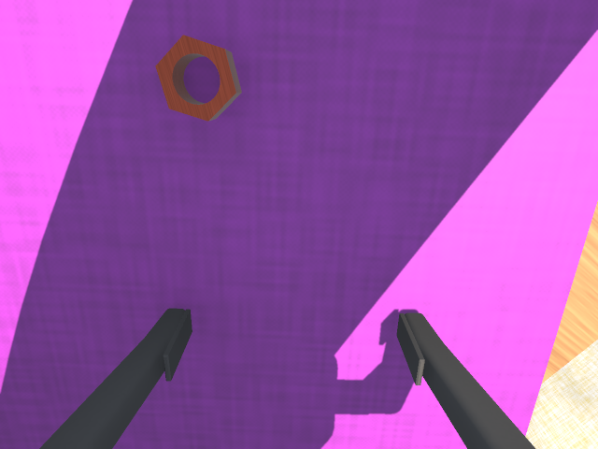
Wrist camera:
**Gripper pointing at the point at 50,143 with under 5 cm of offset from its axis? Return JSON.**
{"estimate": false}

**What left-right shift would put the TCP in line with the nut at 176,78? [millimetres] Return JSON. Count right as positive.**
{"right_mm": -32}

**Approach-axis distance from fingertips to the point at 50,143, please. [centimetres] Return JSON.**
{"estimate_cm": 0.6}

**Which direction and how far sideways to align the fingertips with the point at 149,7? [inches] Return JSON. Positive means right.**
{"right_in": -1.6}

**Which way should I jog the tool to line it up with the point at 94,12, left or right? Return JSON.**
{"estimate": "left"}

